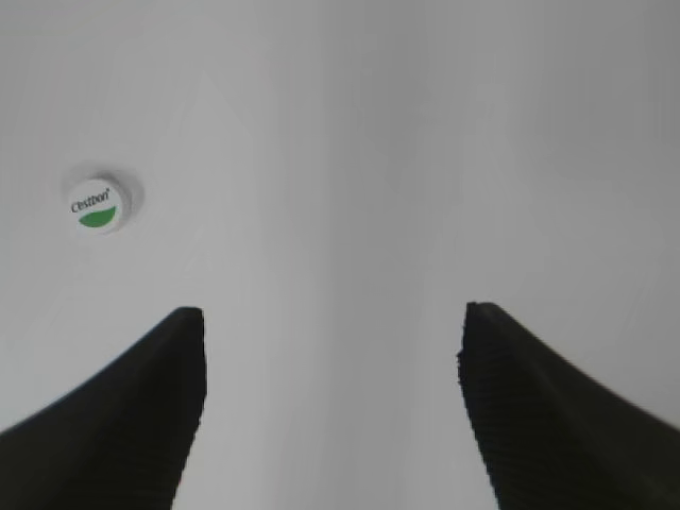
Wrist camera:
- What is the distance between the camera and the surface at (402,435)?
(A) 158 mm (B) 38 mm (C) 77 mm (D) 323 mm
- (D) 323 mm
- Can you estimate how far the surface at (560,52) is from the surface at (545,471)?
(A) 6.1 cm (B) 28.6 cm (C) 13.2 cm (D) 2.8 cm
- (B) 28.6 cm
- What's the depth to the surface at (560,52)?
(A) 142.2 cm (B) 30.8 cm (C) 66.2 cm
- (B) 30.8 cm
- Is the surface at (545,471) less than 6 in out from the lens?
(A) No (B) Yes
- (B) Yes
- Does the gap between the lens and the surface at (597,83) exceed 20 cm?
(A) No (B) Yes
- (B) Yes
